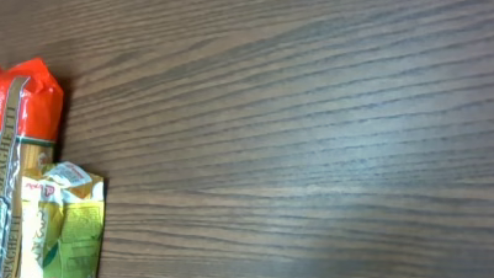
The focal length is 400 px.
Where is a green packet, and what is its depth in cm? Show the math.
Position in the image: (62, 191)
Opposite edges: (21, 249), (99, 252)
Size in pixels = sqrt((99 - 21)^2 + (252 - 249)^2) = 78 px
Physical size ≈ 6.0 cm
Depth = focal length * physical size / size in pixels = 400 * 6.0 / 78 = 30.8 cm
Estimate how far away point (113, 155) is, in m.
0.342
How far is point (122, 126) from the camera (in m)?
0.340
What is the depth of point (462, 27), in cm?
25.7
